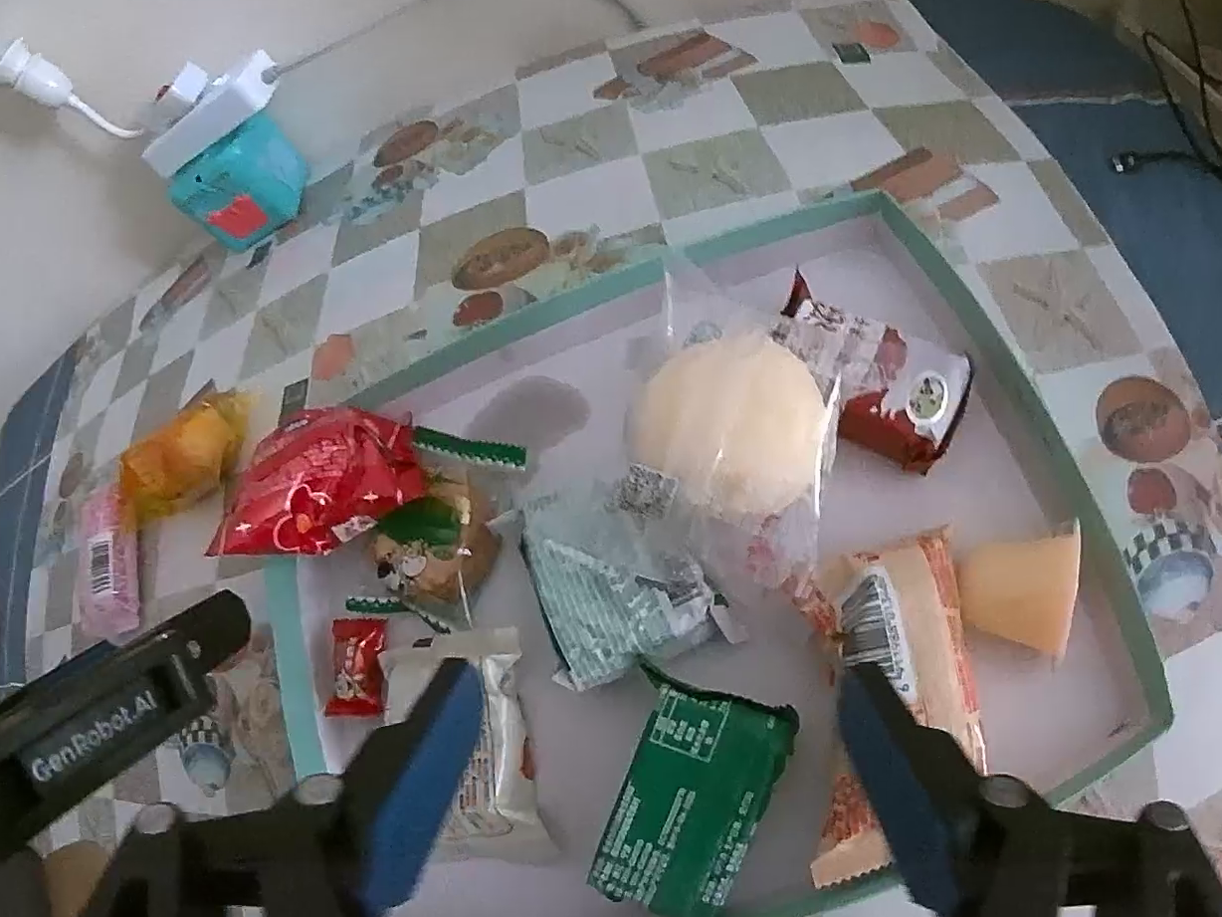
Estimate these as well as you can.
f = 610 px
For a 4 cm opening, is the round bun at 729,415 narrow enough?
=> No.
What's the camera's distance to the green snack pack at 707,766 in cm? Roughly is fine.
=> 16
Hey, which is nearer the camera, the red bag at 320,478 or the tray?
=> red bag
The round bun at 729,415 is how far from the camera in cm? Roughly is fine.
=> 16
